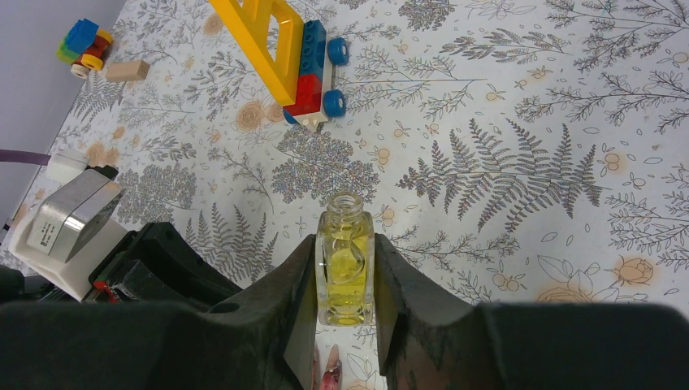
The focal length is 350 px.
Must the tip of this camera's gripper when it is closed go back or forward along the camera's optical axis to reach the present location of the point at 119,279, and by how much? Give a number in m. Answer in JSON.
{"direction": "forward", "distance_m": 0.066}

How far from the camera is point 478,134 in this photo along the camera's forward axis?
1.007 feet

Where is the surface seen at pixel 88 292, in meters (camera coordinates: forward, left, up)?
(0.217, 0.162, -0.059)

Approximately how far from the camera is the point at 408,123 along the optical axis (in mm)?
335

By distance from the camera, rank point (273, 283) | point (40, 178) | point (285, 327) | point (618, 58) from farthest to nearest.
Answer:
1. point (40, 178)
2. point (618, 58)
3. point (273, 283)
4. point (285, 327)

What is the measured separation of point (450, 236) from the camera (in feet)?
0.96

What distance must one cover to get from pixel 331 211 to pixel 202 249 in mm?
300

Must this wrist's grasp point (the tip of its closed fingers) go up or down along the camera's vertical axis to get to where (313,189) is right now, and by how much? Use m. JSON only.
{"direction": "up", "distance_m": 0.028}

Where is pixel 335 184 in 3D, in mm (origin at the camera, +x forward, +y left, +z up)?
(347, 12, 15)

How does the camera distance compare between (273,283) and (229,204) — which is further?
(229,204)

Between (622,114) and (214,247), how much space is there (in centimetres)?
39.3

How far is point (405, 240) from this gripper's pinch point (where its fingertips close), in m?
0.17

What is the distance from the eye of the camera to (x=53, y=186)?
532mm

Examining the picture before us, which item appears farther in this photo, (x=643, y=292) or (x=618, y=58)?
(x=618, y=58)

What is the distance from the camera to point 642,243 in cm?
24.2

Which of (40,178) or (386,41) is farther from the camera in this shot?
(40,178)

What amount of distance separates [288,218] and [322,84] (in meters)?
0.14

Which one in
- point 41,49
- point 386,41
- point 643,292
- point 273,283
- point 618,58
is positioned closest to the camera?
point 273,283

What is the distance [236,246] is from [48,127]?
1.716 feet

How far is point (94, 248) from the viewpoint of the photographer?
0.741 ft

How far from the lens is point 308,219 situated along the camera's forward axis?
0.35 m

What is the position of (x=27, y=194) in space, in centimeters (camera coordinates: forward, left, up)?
(55.4, 51.1, 0.7)

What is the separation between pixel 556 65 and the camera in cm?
29.8

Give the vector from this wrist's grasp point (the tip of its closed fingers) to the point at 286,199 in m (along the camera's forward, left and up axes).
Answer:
(0.214, 0.063, 0.018)

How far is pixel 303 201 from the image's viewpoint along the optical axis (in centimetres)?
35.5

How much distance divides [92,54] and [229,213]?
40.9 cm

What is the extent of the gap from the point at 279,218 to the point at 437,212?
159mm
